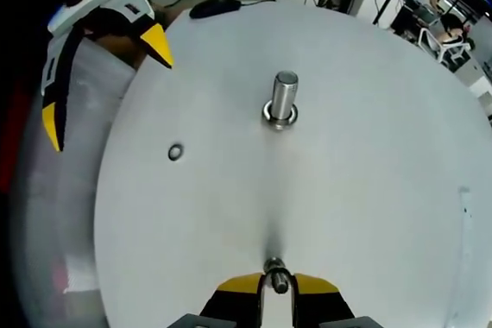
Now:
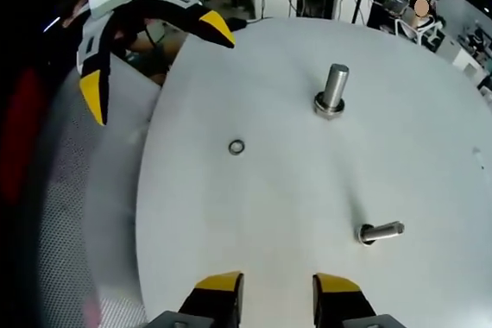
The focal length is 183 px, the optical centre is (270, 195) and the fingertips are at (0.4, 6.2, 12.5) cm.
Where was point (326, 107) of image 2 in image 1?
[275, 119]
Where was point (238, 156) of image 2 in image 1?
[176, 161]
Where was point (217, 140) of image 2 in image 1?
[159, 143]
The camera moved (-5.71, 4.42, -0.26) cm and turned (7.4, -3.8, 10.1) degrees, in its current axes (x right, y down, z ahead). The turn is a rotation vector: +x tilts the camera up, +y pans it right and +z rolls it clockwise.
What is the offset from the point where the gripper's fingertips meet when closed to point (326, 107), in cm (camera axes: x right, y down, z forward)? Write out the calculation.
Same point in image 1: (275, 119)
Lens distortion: too large to triangulate
Estimated depth ≈ 17.8 cm
Right of the camera ≈ 6.1 cm
Down from the camera ≈ -9.6 cm
Offset = (right, down, depth) − fingertips = (6.1, -9.6, 17.8) − (0.4, 6.2, 12.5) = (5.7, -15.8, 5.3) cm
Between the fingers? no
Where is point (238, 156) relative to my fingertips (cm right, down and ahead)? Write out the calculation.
Same point in image 1: (176, 161)
Lens distortion: too large to triangulate
Estimated depth ≈ 18.1 cm
Right of the camera ≈ -3.3 cm
Down from the camera ≈ -4.0 cm
Offset = (right, down, depth) − fingertips = (-3.3, -4.0, 18.1) − (0.4, 6.2, 12.5) = (-3.7, -10.2, 5.6) cm
Between the fingers? no
